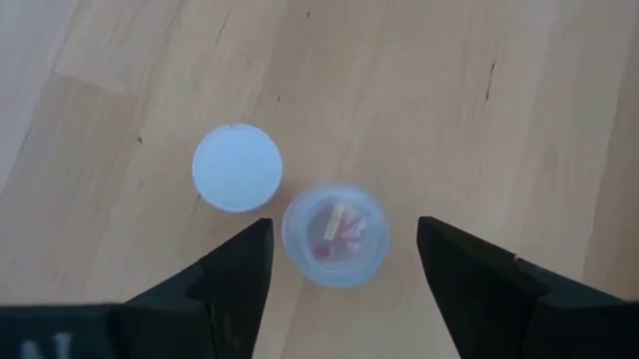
viewer distance to the spot at column 515, row 70 = 17 centimeters
depth of the white-capped bottle at column 237, row 169 = 10 centimeters
direct distance the spot at column 515, row 70–the white-capped bottle at column 237, row 169 = 16 centimeters
3D dist the spot at column 28, row 262 to the spot at column 489, row 186 = 22 centimeters
lens-to-spot at column 24, row 23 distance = 15 centimeters
the spot at column 522, row 247 distance from lens = 17 centimeters
